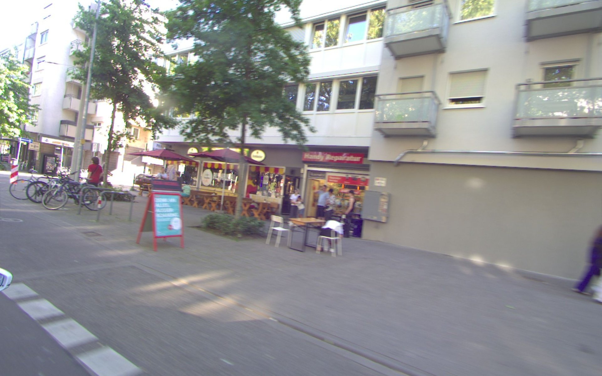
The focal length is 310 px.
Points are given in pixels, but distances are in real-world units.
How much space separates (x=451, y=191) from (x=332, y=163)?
198 inches

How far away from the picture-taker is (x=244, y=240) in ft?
28.2

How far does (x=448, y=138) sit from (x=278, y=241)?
6.37m

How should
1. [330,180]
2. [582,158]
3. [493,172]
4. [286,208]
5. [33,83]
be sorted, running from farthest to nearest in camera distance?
[33,83] > [286,208] > [330,180] > [493,172] > [582,158]

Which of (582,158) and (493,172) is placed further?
(493,172)

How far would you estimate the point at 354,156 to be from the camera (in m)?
12.8

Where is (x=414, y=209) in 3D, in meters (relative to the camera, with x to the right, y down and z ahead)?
(3.93, 0.42, 10.78)

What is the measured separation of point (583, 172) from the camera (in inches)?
330

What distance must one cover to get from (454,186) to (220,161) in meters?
11.4

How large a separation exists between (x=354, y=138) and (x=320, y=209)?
330cm

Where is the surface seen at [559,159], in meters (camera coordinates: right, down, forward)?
(7.05, -0.98, 8.50)

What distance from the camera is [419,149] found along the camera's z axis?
1032 centimetres

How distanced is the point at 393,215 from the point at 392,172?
4.95ft

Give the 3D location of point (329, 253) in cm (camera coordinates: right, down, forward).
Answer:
(73, 147, 823)

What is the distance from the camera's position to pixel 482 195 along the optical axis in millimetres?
9673

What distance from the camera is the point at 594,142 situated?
8106mm

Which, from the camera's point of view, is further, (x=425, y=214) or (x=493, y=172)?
(x=425, y=214)

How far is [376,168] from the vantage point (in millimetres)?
11659

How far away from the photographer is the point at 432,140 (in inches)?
408

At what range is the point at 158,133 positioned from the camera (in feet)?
54.4

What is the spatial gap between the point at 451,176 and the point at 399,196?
5.88 feet

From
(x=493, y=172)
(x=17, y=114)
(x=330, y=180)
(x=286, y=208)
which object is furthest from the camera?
(x=17, y=114)

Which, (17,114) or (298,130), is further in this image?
(17,114)
